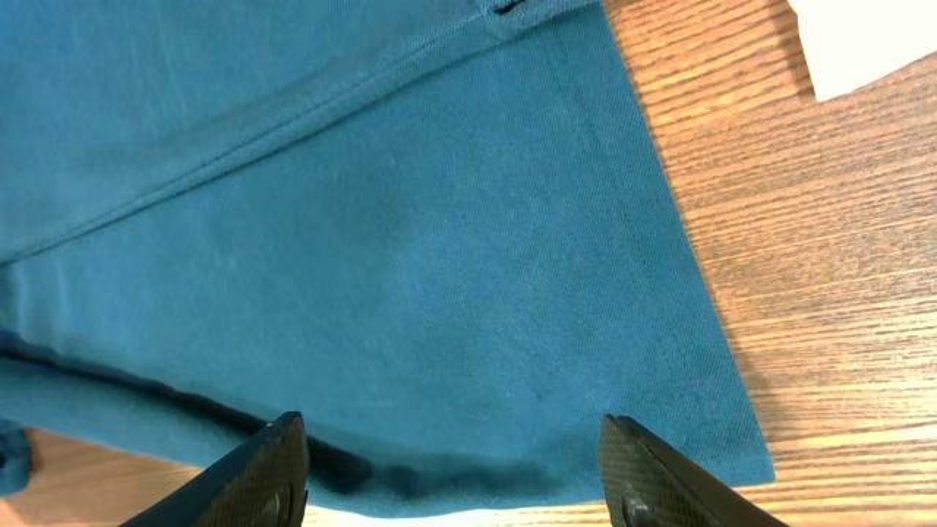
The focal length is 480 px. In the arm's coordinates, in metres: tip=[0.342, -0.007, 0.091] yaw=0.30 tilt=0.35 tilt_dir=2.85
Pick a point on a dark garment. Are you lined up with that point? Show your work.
Dark garment: pixel (340, 220)
Going straight down, the gripper lands at: (540, 291)
Offset right in the picture ≈ -0.091 m
Offset up in the picture ≈ 0.024 m
Picture right, in the arm's axes = (cos(yaw), sin(yaw)) = (cos(0.30), sin(0.30)) = (0.955, 0.296)
Picture up, in the arm's axes = (-sin(yaw), cos(yaw)) = (-0.296, 0.955)
Move = offset right * picture right + offset up * picture up = -0.091 * (0.955, 0.296) + 0.024 * (-0.296, 0.955) = (-0.094, -0.004) m
New position = tip + move = (0.342, -0.007) + (-0.094, -0.004) = (0.248, -0.011) m
Distance to move = sqrt((-0.094)^2 + (-0.004)^2) = 0.094 m
Lined up (within 0.02 m)? 0.094 >= 0.02, so no
